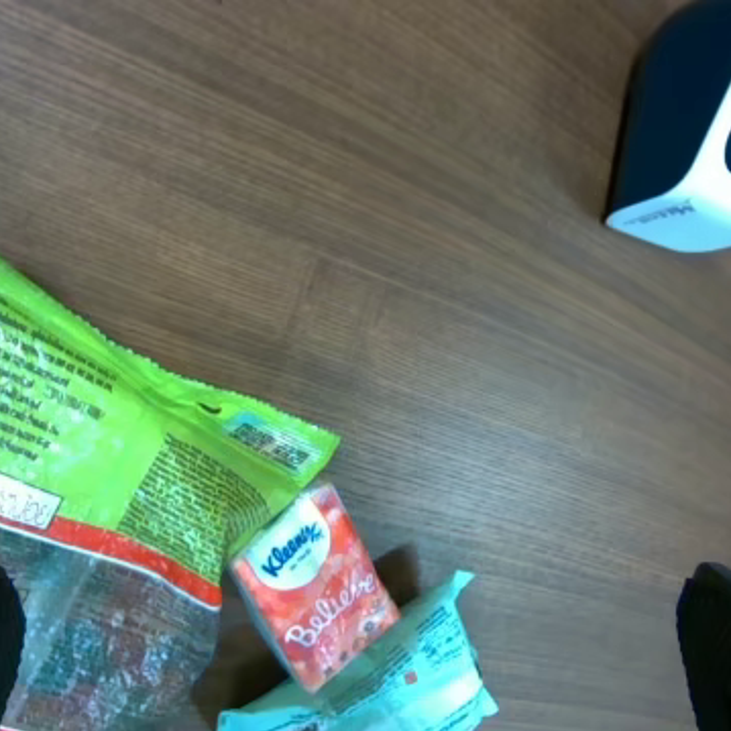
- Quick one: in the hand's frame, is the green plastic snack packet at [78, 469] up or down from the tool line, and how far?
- Down: 48 mm.
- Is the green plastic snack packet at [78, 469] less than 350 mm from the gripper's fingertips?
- Yes.
